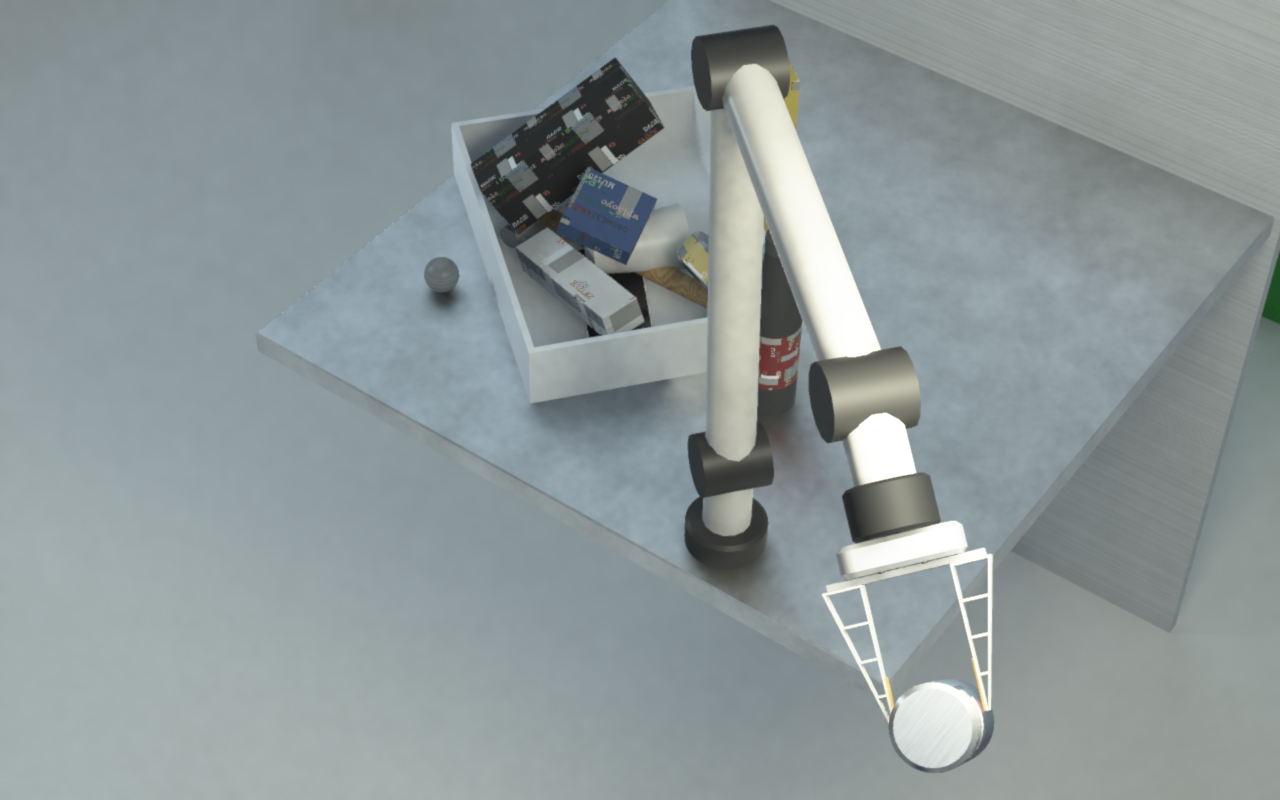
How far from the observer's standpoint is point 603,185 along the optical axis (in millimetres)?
2627

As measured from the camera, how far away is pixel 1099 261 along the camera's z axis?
8.912 ft

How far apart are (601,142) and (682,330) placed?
0.266m

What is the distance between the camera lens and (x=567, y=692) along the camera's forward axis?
322.2cm

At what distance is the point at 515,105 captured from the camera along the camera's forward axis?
4.131 metres

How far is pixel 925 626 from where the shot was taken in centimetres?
232.9

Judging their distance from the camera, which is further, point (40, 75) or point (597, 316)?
point (40, 75)

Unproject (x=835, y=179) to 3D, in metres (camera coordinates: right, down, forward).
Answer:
(0.233, -0.263, 2.813)

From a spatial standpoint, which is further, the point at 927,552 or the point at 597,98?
the point at 597,98

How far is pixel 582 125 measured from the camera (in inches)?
103.70

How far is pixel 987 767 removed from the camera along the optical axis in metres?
3.145

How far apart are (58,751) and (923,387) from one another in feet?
4.320

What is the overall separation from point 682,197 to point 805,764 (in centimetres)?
82.9

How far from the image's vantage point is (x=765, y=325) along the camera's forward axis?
243.9 cm

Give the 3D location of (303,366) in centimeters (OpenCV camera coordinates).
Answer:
(-37.0, -3.7, 259.0)

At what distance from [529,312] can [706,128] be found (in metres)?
0.333

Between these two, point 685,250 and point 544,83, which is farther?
point 544,83
